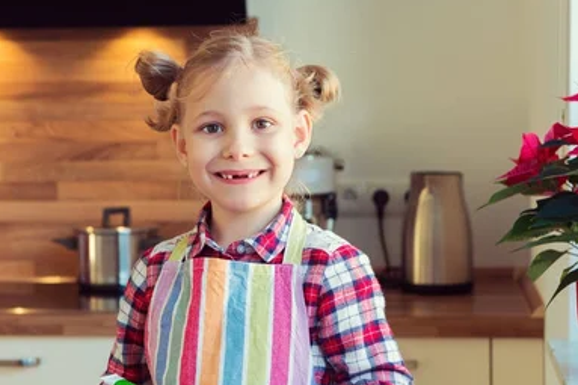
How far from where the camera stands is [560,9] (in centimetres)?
204

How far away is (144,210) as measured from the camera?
301 centimetres

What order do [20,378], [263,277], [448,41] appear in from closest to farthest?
1. [263,277]
2. [20,378]
3. [448,41]

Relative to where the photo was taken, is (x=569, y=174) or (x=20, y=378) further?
(x=20, y=378)

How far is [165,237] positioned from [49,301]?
0.42 m

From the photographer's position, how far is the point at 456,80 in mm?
2959

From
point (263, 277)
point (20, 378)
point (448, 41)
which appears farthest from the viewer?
point (448, 41)

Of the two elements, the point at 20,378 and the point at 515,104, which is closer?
the point at 20,378

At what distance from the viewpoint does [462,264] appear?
272 centimetres

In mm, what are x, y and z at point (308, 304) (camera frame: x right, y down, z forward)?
(23, 129, 1457)

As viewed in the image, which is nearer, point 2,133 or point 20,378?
point 20,378

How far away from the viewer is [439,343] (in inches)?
95.0

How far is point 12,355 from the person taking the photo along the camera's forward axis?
2.49 metres

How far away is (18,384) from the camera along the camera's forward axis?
2.49 m

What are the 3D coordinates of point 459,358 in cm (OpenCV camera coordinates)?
(32, 32, 241)

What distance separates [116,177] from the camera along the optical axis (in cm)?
301

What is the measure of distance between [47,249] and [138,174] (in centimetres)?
29

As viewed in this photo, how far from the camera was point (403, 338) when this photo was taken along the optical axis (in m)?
2.41

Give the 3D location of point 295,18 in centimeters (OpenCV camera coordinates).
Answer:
(1, -41, 298)

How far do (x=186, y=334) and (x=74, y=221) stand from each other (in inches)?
64.7

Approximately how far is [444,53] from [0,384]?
1.26 meters

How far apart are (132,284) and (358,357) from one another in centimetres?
31

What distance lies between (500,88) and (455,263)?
480mm
